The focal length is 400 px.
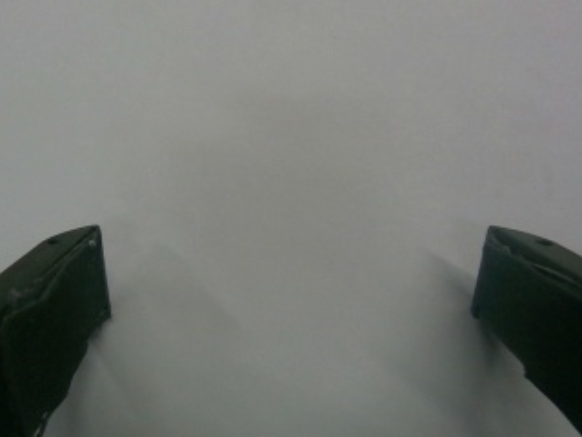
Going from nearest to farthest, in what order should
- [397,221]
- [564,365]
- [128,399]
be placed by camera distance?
[564,365]
[128,399]
[397,221]

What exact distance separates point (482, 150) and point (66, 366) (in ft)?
0.431

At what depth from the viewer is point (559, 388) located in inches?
2.67

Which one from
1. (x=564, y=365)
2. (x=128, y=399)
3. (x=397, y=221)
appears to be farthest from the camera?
(x=397, y=221)

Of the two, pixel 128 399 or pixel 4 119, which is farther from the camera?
pixel 4 119

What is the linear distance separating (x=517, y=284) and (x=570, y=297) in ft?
0.035

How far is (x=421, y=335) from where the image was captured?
4.37 inches

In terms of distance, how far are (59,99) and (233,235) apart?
3.10 inches

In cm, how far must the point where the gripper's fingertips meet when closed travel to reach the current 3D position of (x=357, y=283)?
2.3

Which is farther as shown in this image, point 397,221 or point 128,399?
point 397,221

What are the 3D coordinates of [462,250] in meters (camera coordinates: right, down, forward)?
(0.050, 0.009, 0.122)

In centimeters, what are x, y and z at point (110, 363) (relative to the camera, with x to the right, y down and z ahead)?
(-4.7, 3.7, 9.8)

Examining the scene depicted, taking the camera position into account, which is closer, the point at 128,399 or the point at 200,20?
the point at 128,399

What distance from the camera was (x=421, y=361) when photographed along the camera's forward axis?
0.108 m

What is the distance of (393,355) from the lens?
0.108m

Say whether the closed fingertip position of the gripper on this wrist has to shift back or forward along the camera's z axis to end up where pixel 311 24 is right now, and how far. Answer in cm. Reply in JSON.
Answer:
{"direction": "forward", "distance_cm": 3.8}

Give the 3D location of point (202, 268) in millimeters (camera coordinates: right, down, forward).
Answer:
(-25, 14, 112)

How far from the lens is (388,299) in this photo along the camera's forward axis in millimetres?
114

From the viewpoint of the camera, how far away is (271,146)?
0.127 meters

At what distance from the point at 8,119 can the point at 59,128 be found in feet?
0.060

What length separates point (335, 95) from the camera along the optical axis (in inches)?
5.37

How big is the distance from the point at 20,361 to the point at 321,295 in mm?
74

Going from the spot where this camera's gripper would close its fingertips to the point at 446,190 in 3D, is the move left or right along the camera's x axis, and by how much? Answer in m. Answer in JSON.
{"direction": "right", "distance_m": 0.049}

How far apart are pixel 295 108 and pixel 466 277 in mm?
74

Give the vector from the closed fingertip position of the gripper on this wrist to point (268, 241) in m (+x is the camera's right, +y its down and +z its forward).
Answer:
(-0.006, 0.000, 0.004)

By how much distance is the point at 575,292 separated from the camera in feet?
0.212

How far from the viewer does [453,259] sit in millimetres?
120
